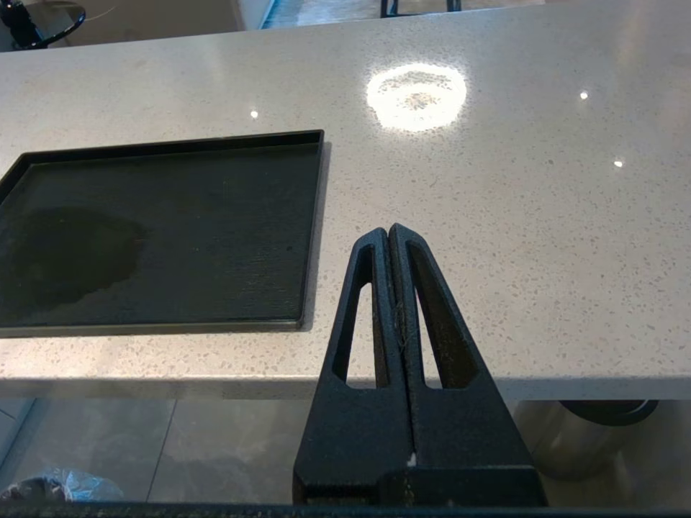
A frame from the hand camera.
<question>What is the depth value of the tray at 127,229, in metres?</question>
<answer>0.450 metres, roughly.</answer>
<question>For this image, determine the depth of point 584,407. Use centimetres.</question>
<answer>Approximately 79.9 centimetres.</answer>
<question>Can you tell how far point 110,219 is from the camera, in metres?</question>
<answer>I'd estimate 0.464 metres.</answer>
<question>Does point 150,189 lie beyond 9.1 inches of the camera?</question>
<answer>yes</answer>
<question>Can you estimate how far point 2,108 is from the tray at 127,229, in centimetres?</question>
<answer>I get 38.8 centimetres.</answer>
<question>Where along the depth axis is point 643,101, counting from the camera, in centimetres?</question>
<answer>About 49.7 centimetres from the camera.</answer>
